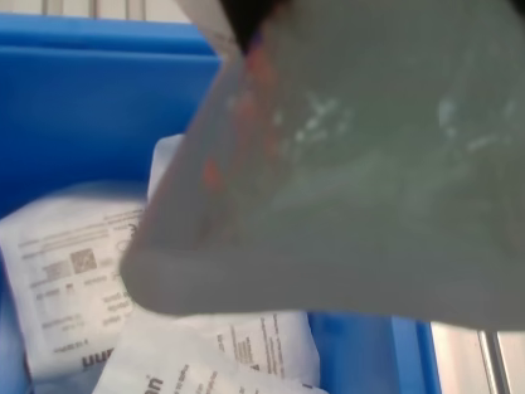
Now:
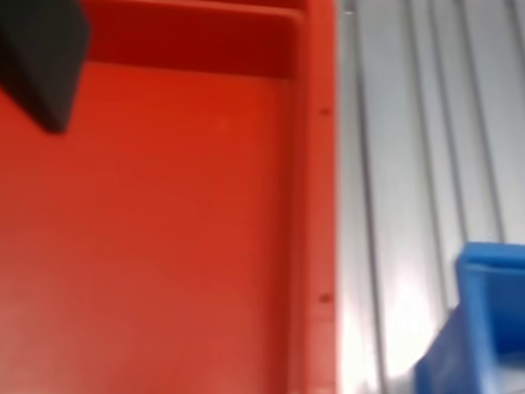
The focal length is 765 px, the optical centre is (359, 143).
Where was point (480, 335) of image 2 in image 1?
out of view
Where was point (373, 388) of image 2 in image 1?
out of view
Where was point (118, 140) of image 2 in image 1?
out of view
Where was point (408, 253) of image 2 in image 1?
hidden
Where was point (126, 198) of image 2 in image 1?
out of view
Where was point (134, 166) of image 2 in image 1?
out of view
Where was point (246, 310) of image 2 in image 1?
out of view
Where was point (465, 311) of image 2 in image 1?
out of view
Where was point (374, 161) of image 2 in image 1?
out of view
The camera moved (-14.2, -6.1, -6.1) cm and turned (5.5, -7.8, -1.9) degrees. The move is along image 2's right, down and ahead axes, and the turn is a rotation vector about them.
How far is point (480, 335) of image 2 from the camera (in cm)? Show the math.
In image 1: out of view, so can't triangulate
Estimated depth ≈ 30.3 cm
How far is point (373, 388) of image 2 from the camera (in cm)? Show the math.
In image 1: out of view, so can't triangulate
Estimated depth ≈ 40.3 cm
